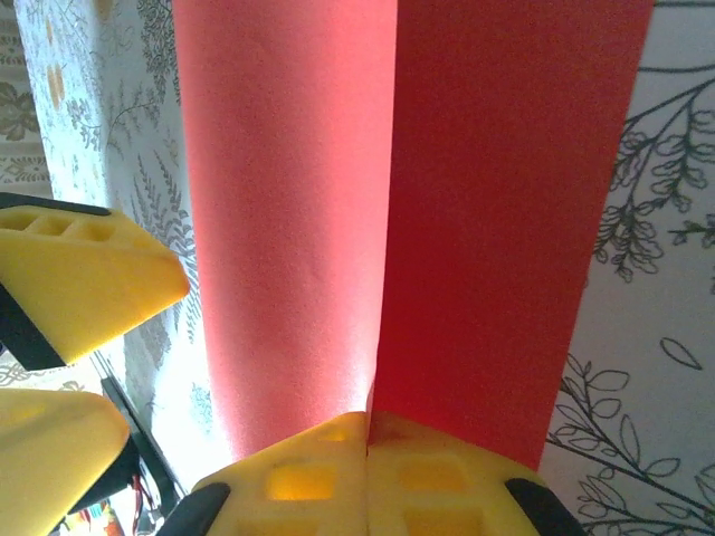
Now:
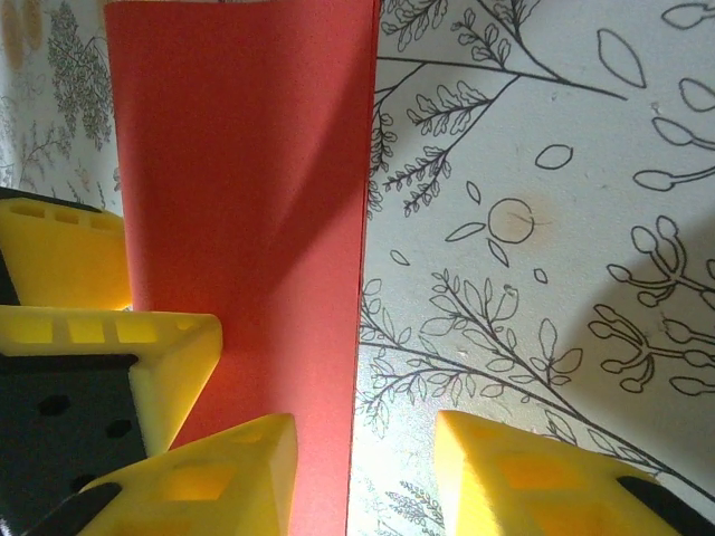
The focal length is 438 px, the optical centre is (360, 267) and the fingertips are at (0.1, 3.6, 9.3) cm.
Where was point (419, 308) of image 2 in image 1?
[707, 439]
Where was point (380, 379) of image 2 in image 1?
[594, 506]
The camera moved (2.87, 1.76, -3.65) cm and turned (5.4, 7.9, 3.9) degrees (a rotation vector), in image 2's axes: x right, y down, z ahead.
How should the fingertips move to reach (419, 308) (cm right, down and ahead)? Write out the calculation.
Same point in image 1: (707, 439)
Lens distortion: small
Corrected for the turn = (707, 439) rotated by (-5.4, -7.9, -3.9) degrees = (640, 448)
Parallax in x = 640 - 419 = 221 px
Pixels from centre = 640 - 360 = 280 px
Depth = (focal length * move right - pixels from centre * move ahead) / parallax = (438 * 2.87 - 280 * (-3.65)) / 221 = (1257.06 - (-1022)) / 221 = 2279.06 / 221 = 10.3 cm
Right of the camera = (x - centre x) * depth / focal length = (419 - 360) * 10.3 / 438 = 1.4 cm
Down from the camera = (y - centre y) * depth / focal length = (308 - 267) * 10.3 / 438 = 1.0 cm
From the fingertips = (right, down, depth) - fingertips = (1.4, 1.0, 10.3) - (0.1, 3.6, 9.3) = (1.3, -2.6, 1.0) cm
Is that point where the fingertips would close? no
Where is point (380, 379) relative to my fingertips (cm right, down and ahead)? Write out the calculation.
Same point in image 1: (594, 506)
Lens distortion: small
Corrected for the turn = (594, 506) rotated by (-5.4, -7.9, -3.9) degrees = (548, 530)
Parallax in x = 548 - 380 = 168 px
Pixels from centre = 548 - 360 = 188 px
Depth = (focal length * move right - pixels from centre * move ahead) / parallax = (438 * 2.87 - 188 * (-3.65)) / 168 = (1257.06 - (-686.2)) / 168 = 1943.26 / 168 = 11.6 cm
Right of the camera = (x - centre x) * depth / focal length = (380 - 360) * 11.6 / 438 = 0.5 cm
Down from the camera = (y - centre y) * depth / focal length = (379 - 267) * 11.6 / 438 = 3.0 cm
From the fingertips = (right, down, depth) - fingertips = (0.5, 3.0, 11.6) - (0.1, 3.6, 9.3) = (0.4, -0.6, 2.3) cm
Is that point where the fingertips would close? no
